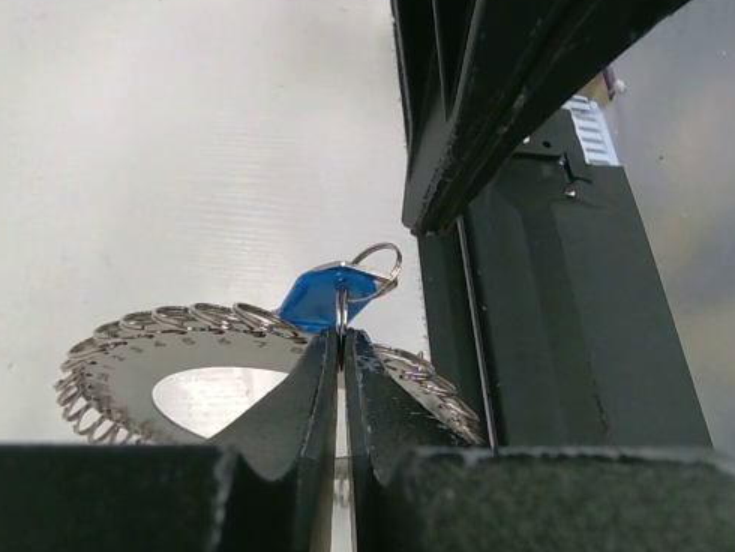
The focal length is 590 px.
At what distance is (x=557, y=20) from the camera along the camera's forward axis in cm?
12.2

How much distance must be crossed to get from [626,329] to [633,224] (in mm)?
86

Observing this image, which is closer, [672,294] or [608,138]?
[672,294]

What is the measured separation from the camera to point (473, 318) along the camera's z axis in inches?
14.44

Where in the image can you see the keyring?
[149, 356]

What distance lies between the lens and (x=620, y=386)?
0.356 meters

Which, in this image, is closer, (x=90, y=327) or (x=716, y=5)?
(x=90, y=327)

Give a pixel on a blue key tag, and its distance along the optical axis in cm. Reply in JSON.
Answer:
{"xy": [317, 296], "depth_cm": 16.3}

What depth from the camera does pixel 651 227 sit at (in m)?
0.422

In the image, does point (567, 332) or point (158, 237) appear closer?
point (158, 237)

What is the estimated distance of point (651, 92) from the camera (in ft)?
1.620

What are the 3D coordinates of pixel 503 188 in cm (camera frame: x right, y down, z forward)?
(9.4, -6.1, 41.1)

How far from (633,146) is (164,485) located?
492mm

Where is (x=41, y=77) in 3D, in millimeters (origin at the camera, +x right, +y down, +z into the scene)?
(-215, -131, 376)

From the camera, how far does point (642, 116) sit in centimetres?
47.7

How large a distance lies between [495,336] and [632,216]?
150 mm

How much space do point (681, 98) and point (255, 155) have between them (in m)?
0.362

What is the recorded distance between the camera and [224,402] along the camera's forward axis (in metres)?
0.304

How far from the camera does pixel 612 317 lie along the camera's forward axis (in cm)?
37.8
